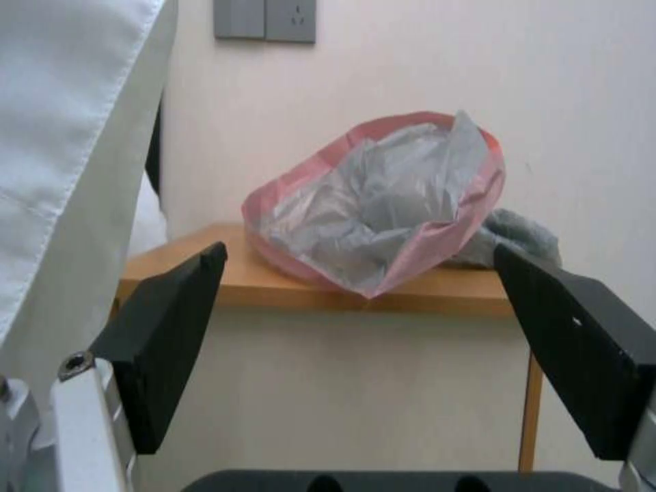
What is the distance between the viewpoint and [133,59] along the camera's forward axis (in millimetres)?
97

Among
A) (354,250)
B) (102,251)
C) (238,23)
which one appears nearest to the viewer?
(102,251)

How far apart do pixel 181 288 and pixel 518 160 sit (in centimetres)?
64.1

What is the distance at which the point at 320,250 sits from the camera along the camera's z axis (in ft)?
0.913

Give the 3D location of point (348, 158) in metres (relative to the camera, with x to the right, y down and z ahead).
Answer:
(0.023, -0.075, 0.385)

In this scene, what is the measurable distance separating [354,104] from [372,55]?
68 mm

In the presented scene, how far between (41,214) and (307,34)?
0.536 metres

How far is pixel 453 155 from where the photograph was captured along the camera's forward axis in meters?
0.261

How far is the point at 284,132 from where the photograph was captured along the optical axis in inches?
22.77

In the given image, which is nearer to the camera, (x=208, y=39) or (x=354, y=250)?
(x=354, y=250)

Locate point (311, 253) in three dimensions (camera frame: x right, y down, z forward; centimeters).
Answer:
(-1.4, 0.5, 28.2)

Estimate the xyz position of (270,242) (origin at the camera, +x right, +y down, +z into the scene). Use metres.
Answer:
(-0.053, -0.002, 0.307)

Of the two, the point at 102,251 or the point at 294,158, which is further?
the point at 294,158

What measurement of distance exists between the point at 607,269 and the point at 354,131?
0.537 meters

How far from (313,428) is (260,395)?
51 mm

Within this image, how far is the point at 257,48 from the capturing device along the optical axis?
1.843ft

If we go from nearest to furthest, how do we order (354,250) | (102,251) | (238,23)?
1. (102,251)
2. (354,250)
3. (238,23)

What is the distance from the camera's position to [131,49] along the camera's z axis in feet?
0.317

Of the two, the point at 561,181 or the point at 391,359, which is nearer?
the point at 391,359

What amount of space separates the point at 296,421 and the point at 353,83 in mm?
435

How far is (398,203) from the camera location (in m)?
0.269

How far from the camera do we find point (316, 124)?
57.9 cm

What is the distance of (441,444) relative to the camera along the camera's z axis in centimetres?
29.9
